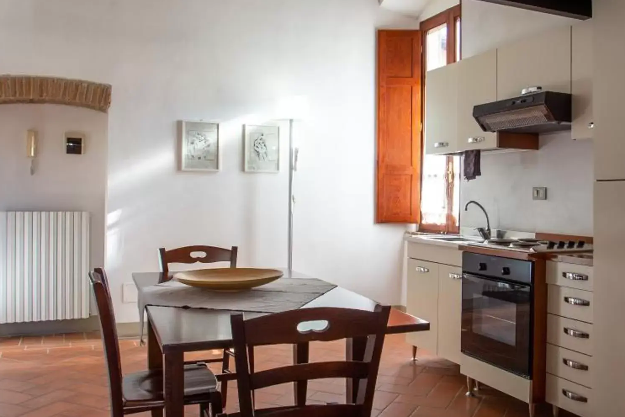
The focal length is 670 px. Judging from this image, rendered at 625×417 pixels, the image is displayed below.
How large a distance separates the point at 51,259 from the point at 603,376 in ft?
14.3

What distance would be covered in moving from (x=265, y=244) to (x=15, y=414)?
271 cm

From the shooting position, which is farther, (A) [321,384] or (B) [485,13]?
(B) [485,13]

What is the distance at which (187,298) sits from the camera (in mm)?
2809

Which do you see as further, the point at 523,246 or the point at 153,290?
the point at 523,246

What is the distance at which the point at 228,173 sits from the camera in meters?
6.01

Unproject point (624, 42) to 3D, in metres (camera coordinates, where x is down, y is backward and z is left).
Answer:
(-0.76, -2.96, -1.43)

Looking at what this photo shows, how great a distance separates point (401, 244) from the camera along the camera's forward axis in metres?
6.52

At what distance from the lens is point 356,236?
6392mm

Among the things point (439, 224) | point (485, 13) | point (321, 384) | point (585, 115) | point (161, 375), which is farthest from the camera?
point (439, 224)

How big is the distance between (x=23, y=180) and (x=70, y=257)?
0.75m

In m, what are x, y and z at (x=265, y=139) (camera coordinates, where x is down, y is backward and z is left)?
(-0.63, -6.09, 0.41)

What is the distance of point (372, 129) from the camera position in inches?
254

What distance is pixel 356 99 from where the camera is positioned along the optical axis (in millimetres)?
6411

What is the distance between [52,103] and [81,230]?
1.08 meters

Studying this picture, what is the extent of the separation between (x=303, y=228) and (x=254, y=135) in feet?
3.15

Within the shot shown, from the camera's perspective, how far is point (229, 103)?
6019mm

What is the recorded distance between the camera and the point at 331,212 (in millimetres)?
6326

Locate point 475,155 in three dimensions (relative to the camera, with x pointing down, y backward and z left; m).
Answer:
(-0.39, -4.94, -1.23)

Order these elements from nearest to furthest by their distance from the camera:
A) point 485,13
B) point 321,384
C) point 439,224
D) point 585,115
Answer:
1. point 585,115
2. point 321,384
3. point 485,13
4. point 439,224

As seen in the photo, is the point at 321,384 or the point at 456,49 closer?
the point at 321,384

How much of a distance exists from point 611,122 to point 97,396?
326cm

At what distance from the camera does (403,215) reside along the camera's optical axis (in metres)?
6.46
